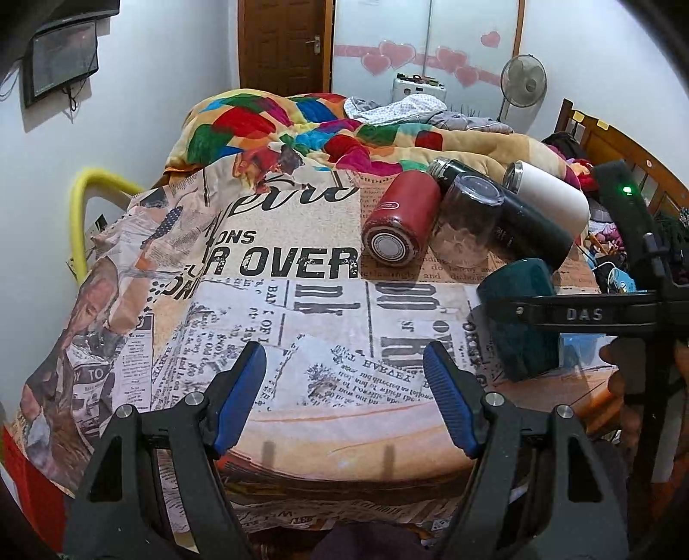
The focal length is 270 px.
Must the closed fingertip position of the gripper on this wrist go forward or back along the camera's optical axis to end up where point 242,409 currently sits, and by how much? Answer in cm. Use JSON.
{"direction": "back", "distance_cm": 5.0}

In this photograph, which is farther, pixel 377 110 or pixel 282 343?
pixel 377 110

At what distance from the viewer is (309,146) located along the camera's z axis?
2.291ft

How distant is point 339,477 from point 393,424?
5.5 cm

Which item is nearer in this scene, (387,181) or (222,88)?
(387,181)

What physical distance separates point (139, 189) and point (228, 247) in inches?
48.37

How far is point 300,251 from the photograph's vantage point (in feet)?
0.907

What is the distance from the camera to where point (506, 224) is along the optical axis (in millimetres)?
259

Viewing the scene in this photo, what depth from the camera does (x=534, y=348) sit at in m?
0.157

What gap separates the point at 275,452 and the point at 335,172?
514 mm

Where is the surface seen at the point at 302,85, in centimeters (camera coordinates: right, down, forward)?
(-40.8, -188.0, 207.6)

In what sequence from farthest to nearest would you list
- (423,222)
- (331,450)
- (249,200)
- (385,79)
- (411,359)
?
(385,79)
(249,200)
(423,222)
(411,359)
(331,450)

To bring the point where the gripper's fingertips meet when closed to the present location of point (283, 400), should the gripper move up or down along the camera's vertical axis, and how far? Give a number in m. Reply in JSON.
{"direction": "down", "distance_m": 0.056}

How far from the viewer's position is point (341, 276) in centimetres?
25.4

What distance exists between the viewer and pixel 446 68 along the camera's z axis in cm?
147.3

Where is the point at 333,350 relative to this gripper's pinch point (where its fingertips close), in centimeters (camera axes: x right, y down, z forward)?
(-0.9, 2.3, 7.4)

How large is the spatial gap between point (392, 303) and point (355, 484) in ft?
0.513

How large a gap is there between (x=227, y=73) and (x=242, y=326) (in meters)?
2.828

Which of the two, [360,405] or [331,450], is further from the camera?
[360,405]

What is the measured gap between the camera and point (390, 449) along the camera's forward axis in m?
0.155

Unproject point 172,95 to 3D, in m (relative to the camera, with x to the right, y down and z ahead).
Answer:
(-1.146, -1.212, 1.162)

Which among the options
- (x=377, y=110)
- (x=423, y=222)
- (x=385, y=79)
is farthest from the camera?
(x=385, y=79)

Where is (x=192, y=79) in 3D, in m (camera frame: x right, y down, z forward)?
(-1.149, -1.498, 1.327)

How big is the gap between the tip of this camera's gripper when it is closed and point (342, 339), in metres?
0.082

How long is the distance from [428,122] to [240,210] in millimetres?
703

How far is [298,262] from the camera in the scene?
0.873ft

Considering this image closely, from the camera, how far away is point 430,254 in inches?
10.83
